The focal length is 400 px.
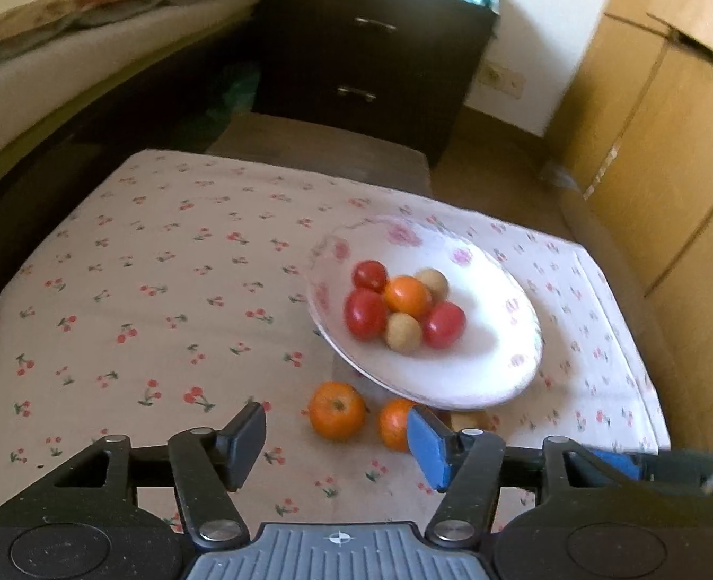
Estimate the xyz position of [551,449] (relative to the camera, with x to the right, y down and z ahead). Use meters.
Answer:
(0.050, 0.039, 0.086)

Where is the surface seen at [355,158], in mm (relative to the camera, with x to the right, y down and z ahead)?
(0, -167, 490)

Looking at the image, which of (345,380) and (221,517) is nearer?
(221,517)

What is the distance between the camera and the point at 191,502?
63 mm

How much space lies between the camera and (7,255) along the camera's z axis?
22.3 centimetres

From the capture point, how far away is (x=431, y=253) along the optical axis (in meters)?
0.35

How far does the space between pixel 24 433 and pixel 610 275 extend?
1152 mm

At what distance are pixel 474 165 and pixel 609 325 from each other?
95.2 centimetres

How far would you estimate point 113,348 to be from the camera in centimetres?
22.0

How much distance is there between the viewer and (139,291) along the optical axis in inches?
10.08

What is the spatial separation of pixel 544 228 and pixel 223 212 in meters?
1.00

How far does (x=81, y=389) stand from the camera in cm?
19.3

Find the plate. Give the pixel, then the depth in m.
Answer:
[510,382], 0.254 m

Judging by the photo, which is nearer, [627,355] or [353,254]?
[353,254]

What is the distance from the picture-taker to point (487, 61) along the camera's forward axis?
1.18 meters

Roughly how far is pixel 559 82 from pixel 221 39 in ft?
3.84

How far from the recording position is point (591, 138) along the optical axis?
1.03 meters

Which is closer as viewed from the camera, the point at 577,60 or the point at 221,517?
the point at 221,517
